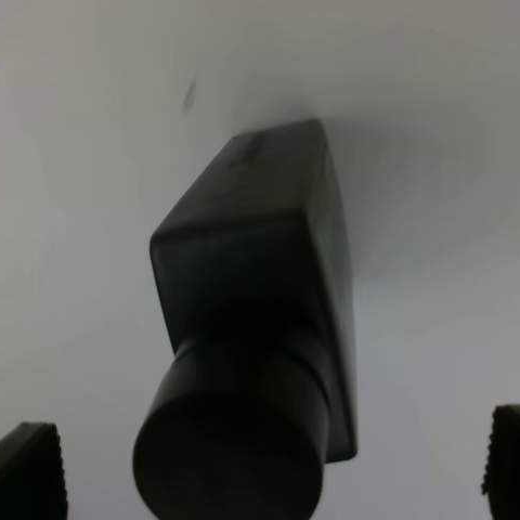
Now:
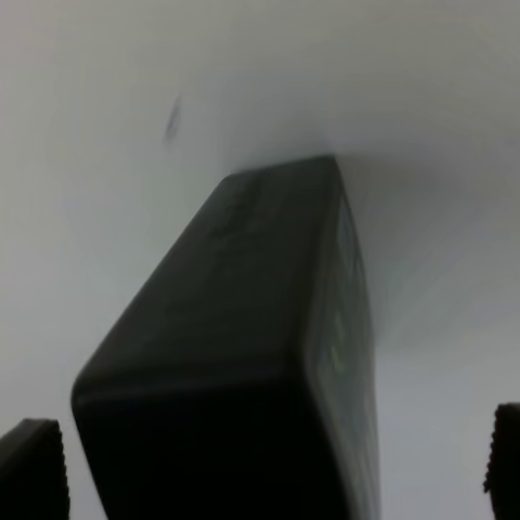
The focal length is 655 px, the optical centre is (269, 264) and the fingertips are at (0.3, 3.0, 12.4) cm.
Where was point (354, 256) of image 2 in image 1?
[339, 197]
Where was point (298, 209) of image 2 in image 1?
[296, 149]
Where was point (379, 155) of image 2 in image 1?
[358, 119]
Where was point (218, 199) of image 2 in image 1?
[231, 148]
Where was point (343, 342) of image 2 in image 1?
[331, 234]
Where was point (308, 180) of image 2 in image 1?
[301, 134]
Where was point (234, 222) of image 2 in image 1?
[247, 157]
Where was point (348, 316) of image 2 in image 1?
[337, 227]
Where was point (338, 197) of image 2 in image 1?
[326, 148]
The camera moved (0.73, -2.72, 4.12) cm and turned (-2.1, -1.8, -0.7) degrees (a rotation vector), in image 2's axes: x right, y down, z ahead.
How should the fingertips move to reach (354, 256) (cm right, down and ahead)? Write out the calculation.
In image 1: (339, 197)
Lens distortion: small
Corrected for the turn = (339, 197) rotated by (2.1, 1.8, 0.7) degrees = (361, 173)
Shift in y = 173 − 256 = -83 px
Pixels from centre = 173 − 264 = -91 px
Depth = (focal length × move down − pixels from centre × move ahead) ÷ shift = (655 × (-2.72) − (-91) × 4.12) ÷ (-83) = (-1781.6 − (-374.92)) ÷ (-83) = -1406.68 ÷ (-83) = 16.9 cm
Right of the camera = (x − centre x) × depth ÷ focal length = (354 − 269) × 16.9 ÷ 655 = 2.2 cm
Down from the camera = (y − centre y) × depth ÷ focal length = (256 − 264) × 16.9 ÷ 655 = -0.2 cm
Offset = (right, down, depth) − fingertips = (2.2, -0.2, 16.9) − (0.3, 3.0, 12.4) = (1.9, -3.2, 4.5) cm
If I closed now, would that point be between the fingertips? no
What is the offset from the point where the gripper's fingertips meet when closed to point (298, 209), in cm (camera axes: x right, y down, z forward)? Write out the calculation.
In image 1: (296, 149)
Lens distortion: small
Corrected for the turn = (296, 149) rotated by (2.1, 1.8, 0.7) degrees = (318, 124)
Shift in y = 124 − 209 = -85 px
Pixels from centre = 124 − 264 = -140 px
Depth = (focal length × move down − pixels from centre × move ahead) ÷ shift = (655 × (-2.72) − (-140) × 4.12) ÷ (-85) = (-1781.6 − (-576.8)) ÷ (-85) = -1204.8 ÷ (-85) = 14.2 cm
Right of the camera = (x − centre x) × depth ÷ focal length = (298 − 269) × 14.2 ÷ 655 = 0.6 cm
Down from the camera = (y − centre y) × depth ÷ focal length = (209 − 264) × 14.2 ÷ 655 = -1.2 cm
Offset = (right, down, depth) − fingertips = (0.6, -1.2, 14.2) − (0.3, 3.0, 12.4) = (0.3, -4.2, 1.8) cm
If I closed now, would that point be between the fingertips? no
